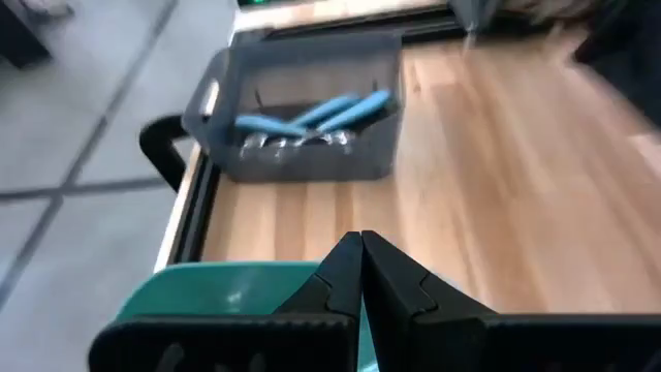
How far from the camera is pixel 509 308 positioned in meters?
0.24

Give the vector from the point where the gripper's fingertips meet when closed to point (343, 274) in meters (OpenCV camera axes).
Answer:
(-0.008, 0.000, -0.036)

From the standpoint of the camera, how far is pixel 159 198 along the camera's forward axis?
1446 millimetres

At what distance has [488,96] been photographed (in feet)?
1.20

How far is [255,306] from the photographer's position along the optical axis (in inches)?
9.76

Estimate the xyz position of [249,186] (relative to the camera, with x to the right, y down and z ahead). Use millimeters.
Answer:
(-84, -3, 339)

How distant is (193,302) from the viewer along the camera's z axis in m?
0.24

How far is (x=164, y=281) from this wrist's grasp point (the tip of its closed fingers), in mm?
165

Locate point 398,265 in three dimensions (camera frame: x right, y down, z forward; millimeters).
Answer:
(15, 18, 79)

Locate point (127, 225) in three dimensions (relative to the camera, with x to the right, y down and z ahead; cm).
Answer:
(-85.2, 15.3, 138.1)

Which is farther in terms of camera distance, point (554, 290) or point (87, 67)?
point (87, 67)

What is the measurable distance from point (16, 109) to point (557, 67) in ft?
9.17

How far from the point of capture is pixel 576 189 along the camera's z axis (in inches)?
11.26

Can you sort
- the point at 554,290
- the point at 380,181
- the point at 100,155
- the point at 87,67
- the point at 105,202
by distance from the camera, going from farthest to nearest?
the point at 87,67 > the point at 100,155 > the point at 105,202 > the point at 380,181 > the point at 554,290

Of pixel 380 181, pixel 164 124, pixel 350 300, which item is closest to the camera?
pixel 350 300

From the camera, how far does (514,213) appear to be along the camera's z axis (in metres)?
0.28

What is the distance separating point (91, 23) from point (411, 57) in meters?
3.21

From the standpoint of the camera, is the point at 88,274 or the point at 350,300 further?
the point at 88,274

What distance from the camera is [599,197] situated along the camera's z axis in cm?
27.8

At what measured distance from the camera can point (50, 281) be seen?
4.143ft

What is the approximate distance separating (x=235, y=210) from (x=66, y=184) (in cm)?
172.3

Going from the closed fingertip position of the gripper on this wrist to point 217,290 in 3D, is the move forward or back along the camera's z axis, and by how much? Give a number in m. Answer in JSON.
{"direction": "forward", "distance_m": 0.130}

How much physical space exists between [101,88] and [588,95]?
2463 mm

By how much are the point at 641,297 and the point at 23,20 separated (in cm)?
349.7

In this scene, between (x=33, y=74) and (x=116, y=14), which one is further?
(x=116, y=14)

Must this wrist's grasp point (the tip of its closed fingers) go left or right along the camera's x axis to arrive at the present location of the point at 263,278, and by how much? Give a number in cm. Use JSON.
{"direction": "left", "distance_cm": 5.5}

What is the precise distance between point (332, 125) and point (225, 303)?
18.8cm
